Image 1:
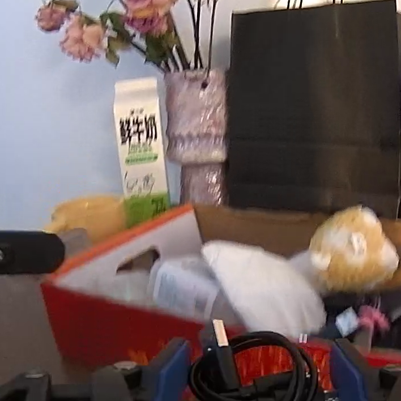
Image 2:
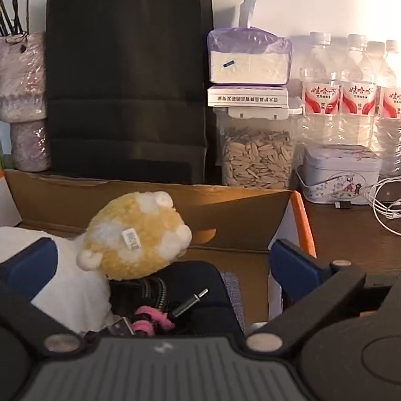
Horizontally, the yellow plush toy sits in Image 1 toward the right.
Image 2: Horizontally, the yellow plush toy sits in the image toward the left.
